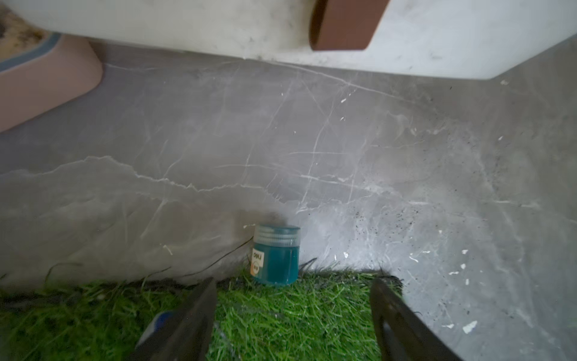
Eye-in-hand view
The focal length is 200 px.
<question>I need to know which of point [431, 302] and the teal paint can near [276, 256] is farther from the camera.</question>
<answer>Point [431, 302].</answer>
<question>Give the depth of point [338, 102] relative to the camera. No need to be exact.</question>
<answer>19cm.</answer>
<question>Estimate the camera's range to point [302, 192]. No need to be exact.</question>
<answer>17cm.</answer>
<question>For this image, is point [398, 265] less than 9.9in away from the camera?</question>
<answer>Yes.</answer>
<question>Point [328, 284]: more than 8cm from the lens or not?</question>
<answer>Yes.</answer>
